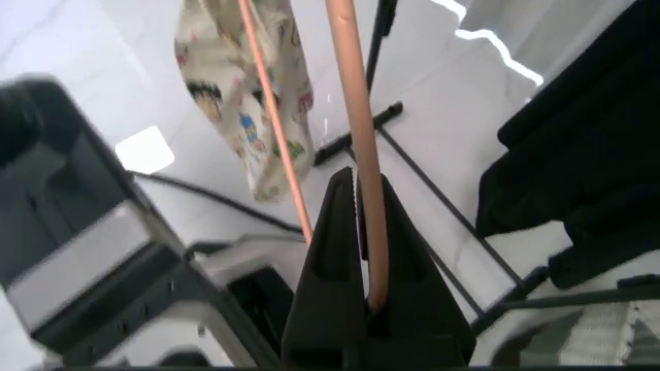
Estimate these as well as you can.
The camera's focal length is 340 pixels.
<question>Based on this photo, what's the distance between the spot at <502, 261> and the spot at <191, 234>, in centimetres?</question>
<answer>~98.9 cm</answer>
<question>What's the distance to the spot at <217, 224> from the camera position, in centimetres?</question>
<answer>~105.4 cm</answer>
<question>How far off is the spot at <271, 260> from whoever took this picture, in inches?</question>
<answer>~31.3 in</answer>
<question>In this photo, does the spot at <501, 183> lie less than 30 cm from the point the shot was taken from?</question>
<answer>no</answer>
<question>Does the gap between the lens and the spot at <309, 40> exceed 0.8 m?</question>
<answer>yes</answer>
